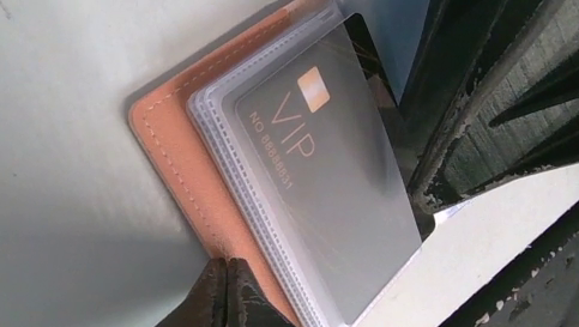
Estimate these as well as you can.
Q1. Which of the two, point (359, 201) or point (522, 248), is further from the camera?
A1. Point (522, 248).

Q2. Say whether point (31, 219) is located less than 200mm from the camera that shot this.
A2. Yep.

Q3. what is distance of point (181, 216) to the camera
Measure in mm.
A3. 141mm.

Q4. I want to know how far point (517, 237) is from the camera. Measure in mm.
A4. 263mm.

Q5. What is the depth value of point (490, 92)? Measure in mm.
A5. 137mm.

